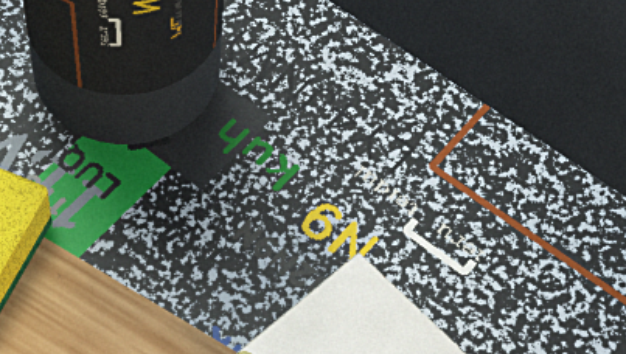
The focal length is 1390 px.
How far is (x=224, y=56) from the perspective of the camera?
65.4cm

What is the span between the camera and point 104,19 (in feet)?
1.785

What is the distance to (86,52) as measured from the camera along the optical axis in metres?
0.565

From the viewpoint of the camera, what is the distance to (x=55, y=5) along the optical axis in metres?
0.547

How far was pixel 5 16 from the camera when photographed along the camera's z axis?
2.149 ft

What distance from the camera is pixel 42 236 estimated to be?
0.592 meters
